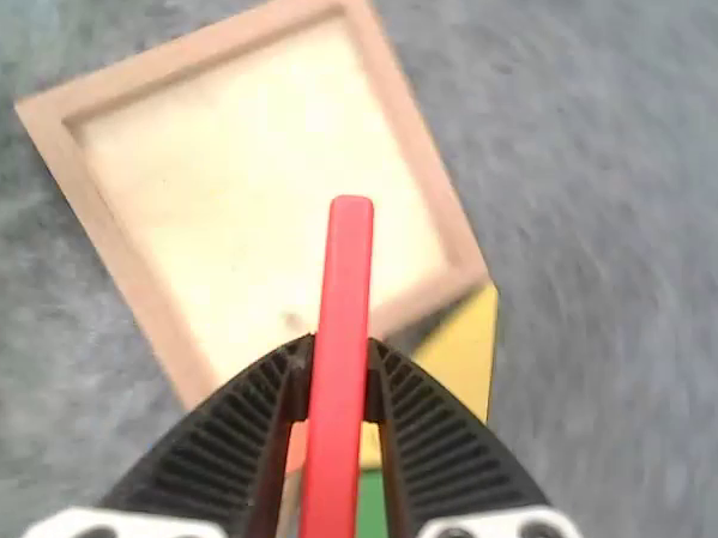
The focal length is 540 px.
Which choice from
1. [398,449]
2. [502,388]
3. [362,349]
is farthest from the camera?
[502,388]

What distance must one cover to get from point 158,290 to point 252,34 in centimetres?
9.5

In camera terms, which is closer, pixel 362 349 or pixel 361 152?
pixel 362 349

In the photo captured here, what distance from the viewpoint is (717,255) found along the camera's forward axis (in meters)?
0.253

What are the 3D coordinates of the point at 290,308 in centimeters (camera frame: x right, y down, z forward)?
(-2.6, 1.5, 20.4)

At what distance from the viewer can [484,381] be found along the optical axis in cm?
22.0

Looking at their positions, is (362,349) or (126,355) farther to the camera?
(126,355)

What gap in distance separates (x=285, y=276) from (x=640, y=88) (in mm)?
172

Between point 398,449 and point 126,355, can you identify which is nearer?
point 398,449

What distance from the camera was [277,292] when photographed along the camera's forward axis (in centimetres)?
20.2

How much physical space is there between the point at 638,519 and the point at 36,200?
0.942ft

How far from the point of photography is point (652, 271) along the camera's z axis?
0.807 feet

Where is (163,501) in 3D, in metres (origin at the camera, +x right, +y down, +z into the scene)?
(-0.028, 0.034, 0.080)

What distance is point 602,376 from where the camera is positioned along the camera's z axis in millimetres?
245

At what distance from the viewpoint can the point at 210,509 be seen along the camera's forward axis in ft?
0.261

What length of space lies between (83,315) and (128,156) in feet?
0.186

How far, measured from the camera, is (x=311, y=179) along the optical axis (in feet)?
0.660

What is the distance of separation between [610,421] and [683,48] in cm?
16.8

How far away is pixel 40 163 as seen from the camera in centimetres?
17.9

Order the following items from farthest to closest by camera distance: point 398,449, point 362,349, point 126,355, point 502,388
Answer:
1. point 502,388
2. point 126,355
3. point 362,349
4. point 398,449

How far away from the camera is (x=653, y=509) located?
261 millimetres

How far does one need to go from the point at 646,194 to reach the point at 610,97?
0.046 m

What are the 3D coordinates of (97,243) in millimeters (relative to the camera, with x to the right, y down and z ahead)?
(-88, -8, 184)
